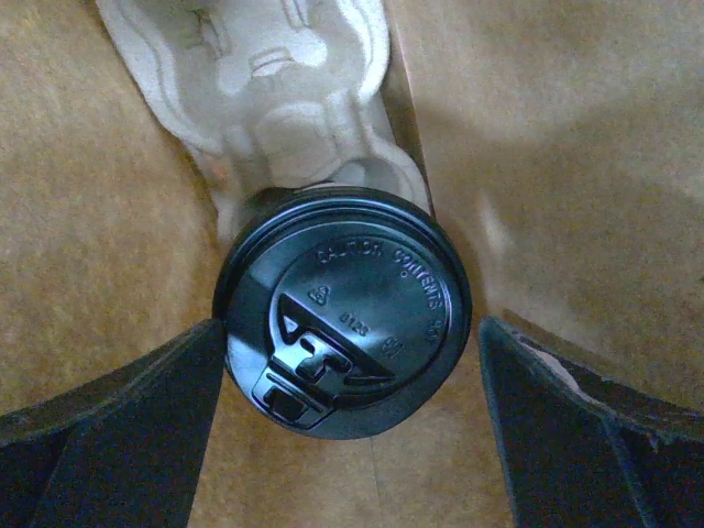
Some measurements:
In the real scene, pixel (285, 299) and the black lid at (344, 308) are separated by 1.8 cm, point to point.
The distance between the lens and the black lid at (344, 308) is 14.5 cm.
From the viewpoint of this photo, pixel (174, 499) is 10.5 cm away.
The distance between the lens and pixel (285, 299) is 14.6 cm.
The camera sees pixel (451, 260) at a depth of 14.7 cm.
